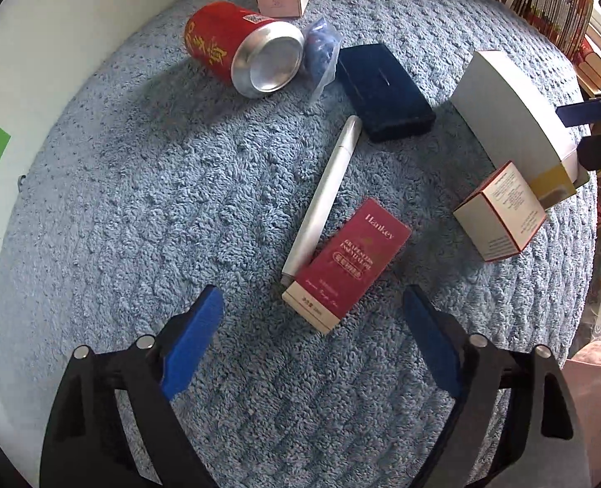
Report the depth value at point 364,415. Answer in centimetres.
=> 12.6 centimetres.
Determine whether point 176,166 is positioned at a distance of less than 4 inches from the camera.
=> No.
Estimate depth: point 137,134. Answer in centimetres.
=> 18.3 centimetres.
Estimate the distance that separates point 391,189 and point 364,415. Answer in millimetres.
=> 141 millimetres.
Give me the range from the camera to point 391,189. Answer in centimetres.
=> 14.8 centimetres.
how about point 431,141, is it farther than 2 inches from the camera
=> Yes.
